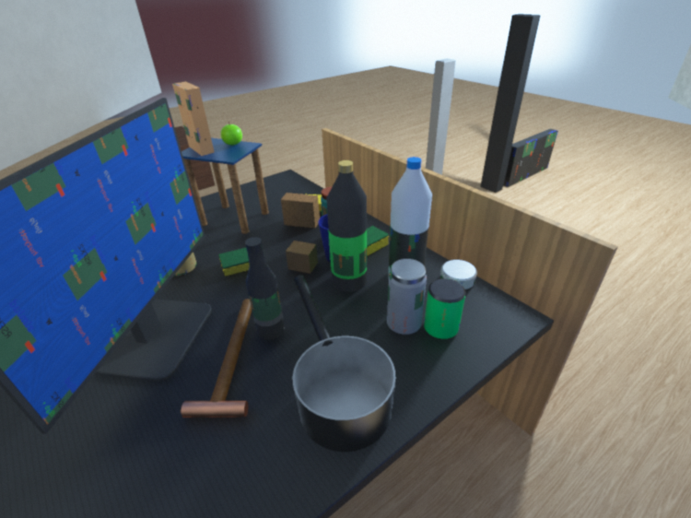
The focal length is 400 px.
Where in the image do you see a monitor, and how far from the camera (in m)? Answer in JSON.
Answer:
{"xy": [88, 264], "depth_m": 0.665}

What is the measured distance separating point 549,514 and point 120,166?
54.82 inches

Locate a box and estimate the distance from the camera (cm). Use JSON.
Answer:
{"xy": [300, 210], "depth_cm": 120.2}

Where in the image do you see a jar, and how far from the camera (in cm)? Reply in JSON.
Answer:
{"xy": [405, 296], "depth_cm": 78.8}

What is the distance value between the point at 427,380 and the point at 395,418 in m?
0.11

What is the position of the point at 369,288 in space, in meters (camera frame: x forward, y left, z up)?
(0.984, -0.060, -0.074)

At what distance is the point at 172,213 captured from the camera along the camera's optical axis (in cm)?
89.3

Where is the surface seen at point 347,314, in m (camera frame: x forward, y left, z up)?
(0.912, -0.005, -0.128)

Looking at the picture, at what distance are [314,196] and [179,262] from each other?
0.45 meters

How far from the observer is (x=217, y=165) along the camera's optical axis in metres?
1.27

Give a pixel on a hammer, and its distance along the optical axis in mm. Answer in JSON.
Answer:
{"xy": [224, 378], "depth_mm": 747}

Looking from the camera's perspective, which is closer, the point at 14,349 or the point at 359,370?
the point at 14,349

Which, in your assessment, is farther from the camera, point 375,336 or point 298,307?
point 298,307

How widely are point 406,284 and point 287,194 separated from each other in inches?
23.10

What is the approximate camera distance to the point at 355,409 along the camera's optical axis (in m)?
0.71

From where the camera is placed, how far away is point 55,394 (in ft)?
2.01

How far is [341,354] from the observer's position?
2.467 ft

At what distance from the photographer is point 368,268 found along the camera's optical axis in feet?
3.45

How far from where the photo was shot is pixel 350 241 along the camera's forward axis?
0.89 metres

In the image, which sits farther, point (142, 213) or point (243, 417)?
point (142, 213)

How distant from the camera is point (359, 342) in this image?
728 mm
